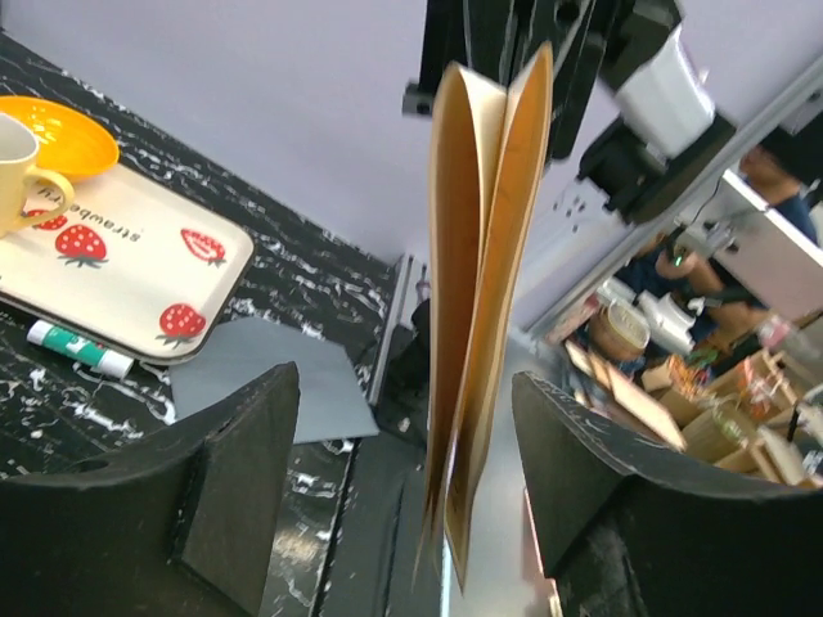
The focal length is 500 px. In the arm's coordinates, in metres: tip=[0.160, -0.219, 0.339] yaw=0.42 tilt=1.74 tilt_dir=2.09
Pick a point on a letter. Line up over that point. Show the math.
Letter: at (482, 321)
Going straight down, the gripper lands: below the image
Gap right in the image ≈ -0.008 m
Gap up in the image ≈ -0.025 m (as if seen from straight overhead; perspective puts the point's pixel above the landing spot)
Image right, in the arm's axes = (cos(yaw), sin(yaw)) = (cos(0.42), sin(0.42)) = (0.913, 0.408)
Image up, in the arm's axes = (-sin(yaw), cos(yaw)) = (-0.408, 0.913)
Move = gap right × image right + gap up × image up = -0.008 × (0.913, 0.408) + (-0.025) × (-0.408, 0.913) = (0.003, -0.026) m
Goal = tip + move = (0.160, -0.219) + (0.003, -0.026) = (0.163, -0.245) m
Distance to move = √(0.003² + (-0.026)²) = 0.026 m
Lined up already (within 0.02 m)? 0.026 ≥ 0.02, so no
